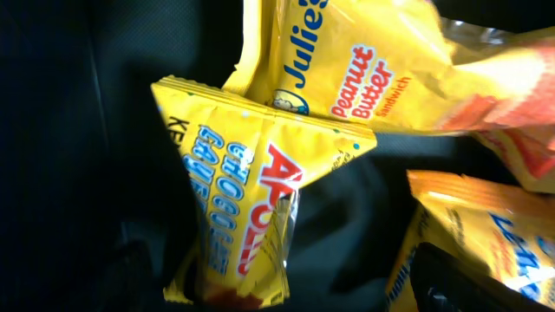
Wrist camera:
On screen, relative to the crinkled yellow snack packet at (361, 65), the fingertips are lower.
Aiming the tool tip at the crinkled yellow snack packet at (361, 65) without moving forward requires 1.9 cm to the right and 6.3 cm up.
